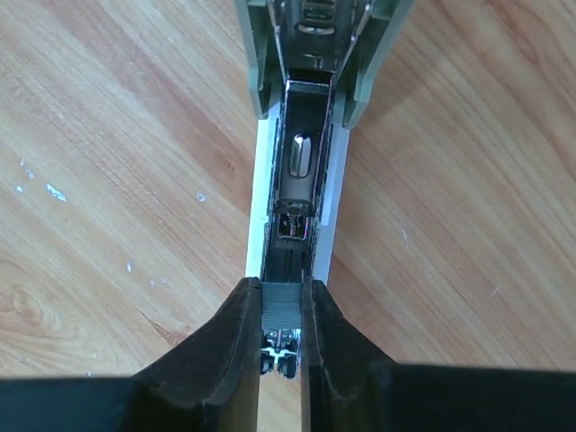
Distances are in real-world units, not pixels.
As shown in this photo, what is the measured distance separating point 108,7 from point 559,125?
154 mm

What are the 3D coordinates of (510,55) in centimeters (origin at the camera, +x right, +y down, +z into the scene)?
(7.1, -5.1, 16.0)

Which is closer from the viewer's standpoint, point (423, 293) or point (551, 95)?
point (551, 95)

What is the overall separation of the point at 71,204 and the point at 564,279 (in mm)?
184

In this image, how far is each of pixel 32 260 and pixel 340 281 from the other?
0.119 meters

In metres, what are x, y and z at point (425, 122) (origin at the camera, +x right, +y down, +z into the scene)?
(0.046, -0.031, 0.167)

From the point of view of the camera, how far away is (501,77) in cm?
16.2

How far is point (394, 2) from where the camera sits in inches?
3.55

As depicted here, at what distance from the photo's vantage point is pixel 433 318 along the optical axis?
0.617 feet

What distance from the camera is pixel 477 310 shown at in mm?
187

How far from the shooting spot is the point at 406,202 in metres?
0.175

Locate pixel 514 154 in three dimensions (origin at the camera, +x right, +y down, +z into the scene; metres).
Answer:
(0.077, -0.021, 0.169)

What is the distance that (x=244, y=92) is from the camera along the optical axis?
16.7 centimetres

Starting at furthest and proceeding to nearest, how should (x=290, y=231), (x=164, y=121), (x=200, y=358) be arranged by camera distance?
1. (x=164, y=121)
2. (x=290, y=231)
3. (x=200, y=358)

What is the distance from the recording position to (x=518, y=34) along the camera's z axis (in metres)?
0.158

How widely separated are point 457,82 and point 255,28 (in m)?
0.090

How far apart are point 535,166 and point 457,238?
3.5 cm

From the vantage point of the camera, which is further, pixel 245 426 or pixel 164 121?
pixel 164 121

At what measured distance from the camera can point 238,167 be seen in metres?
0.173

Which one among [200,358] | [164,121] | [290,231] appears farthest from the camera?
[164,121]

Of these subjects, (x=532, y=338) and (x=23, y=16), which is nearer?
(x=23, y=16)

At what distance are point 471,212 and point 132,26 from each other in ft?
0.432

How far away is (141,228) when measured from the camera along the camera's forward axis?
0.181 m
